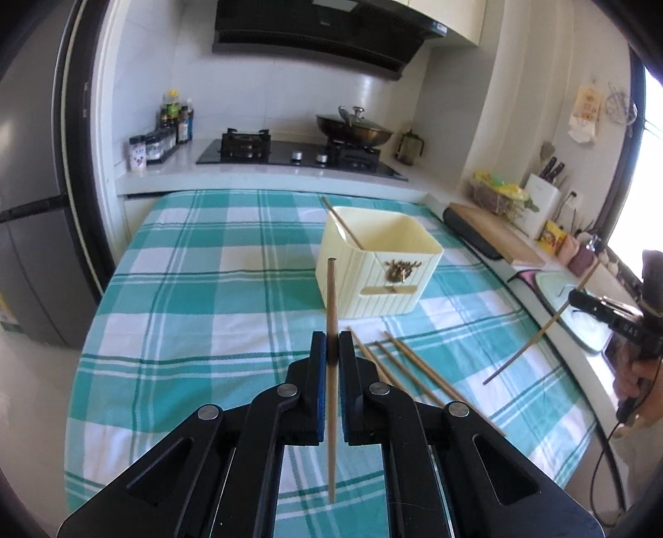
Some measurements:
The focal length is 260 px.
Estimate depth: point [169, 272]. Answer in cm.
That's 37.5 cm.
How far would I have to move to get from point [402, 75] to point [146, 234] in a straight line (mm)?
Somewhere around 1253 mm.
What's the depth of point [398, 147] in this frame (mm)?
Estimated at 1260 mm.
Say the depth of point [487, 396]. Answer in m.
Roughly 0.302 m from the viewpoint.
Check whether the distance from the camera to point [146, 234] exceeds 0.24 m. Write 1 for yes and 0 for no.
1
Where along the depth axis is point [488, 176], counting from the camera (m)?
Close to 0.889 m.
